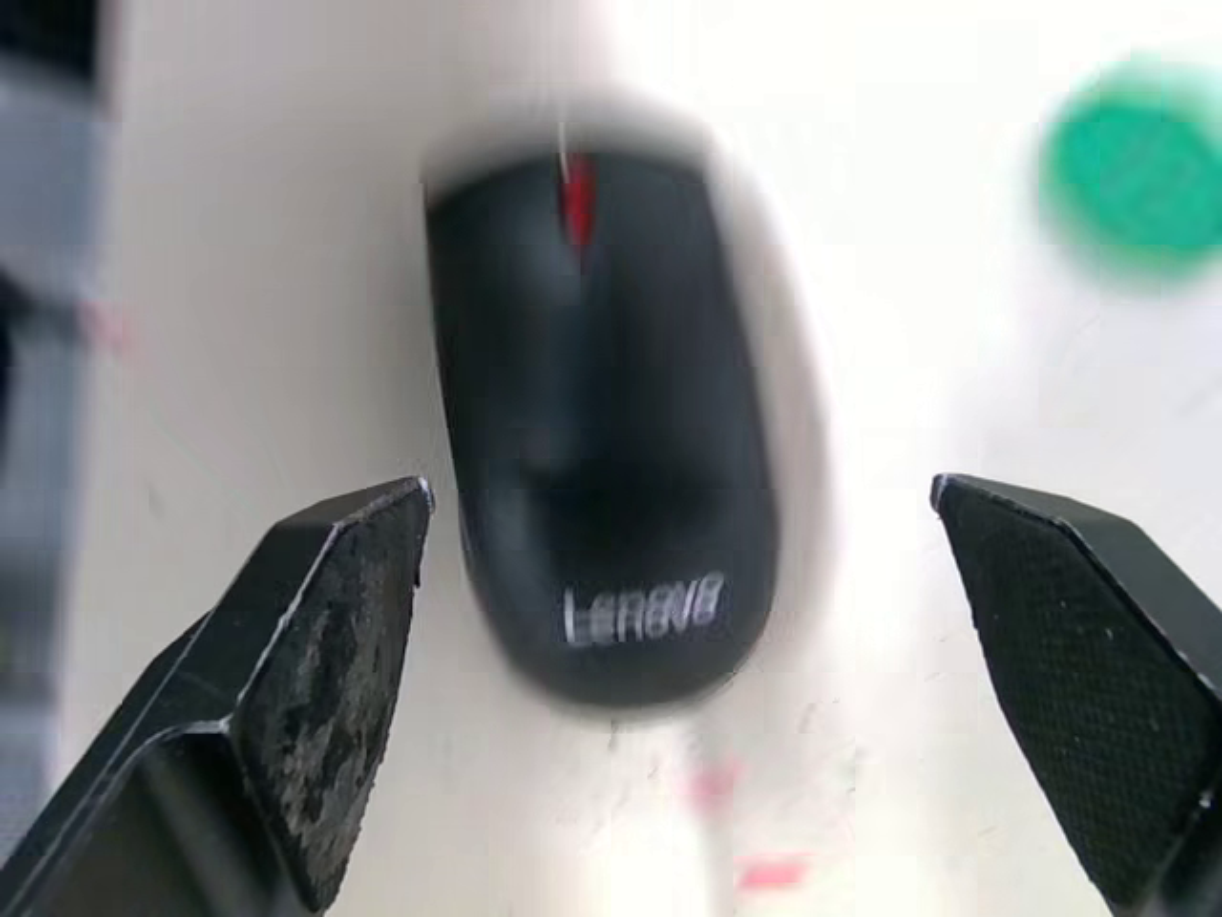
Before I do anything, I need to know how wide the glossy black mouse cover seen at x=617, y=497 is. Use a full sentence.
The real-world width of the glossy black mouse cover seen at x=617, y=497 is close to 5.9 cm.

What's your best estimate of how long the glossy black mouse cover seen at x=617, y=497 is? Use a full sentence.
The maximum extent of the glossy black mouse cover seen at x=617, y=497 is roughly 10.2 cm.

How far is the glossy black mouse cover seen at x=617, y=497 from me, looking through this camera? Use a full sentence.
The glossy black mouse cover seen at x=617, y=497 is at a depth of 12.9 cm.

